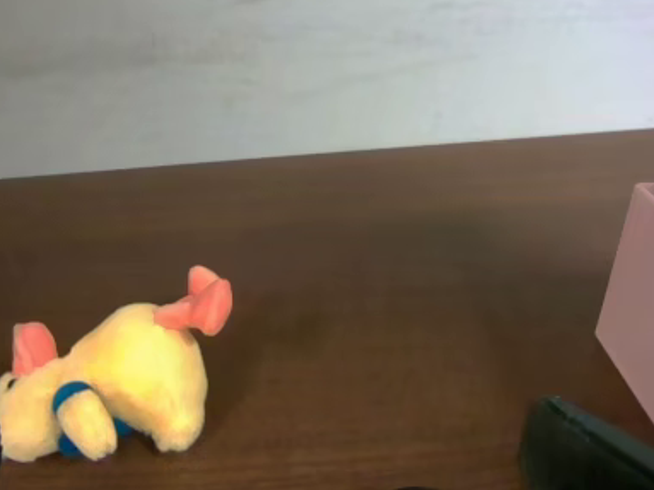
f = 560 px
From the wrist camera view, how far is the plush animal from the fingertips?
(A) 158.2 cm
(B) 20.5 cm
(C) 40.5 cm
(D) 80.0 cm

(B) 20.5 cm

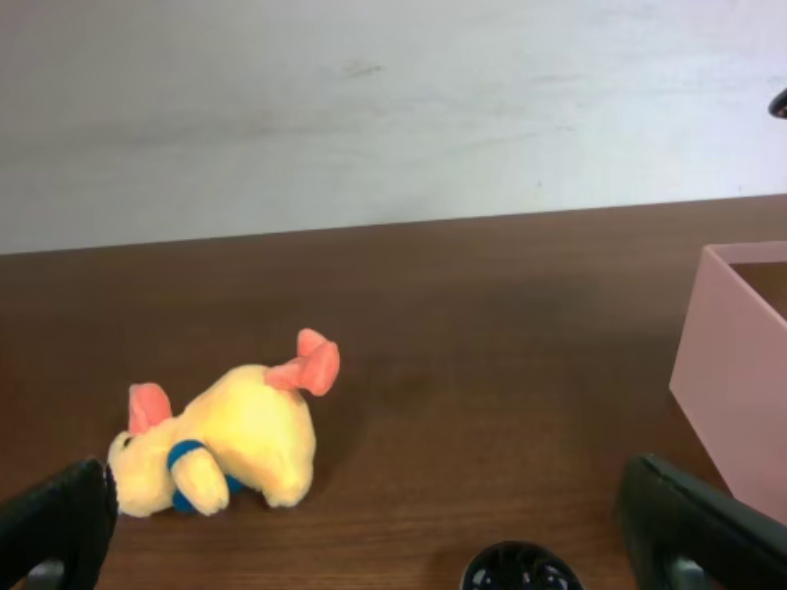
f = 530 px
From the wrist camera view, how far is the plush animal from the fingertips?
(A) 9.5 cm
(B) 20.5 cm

(B) 20.5 cm

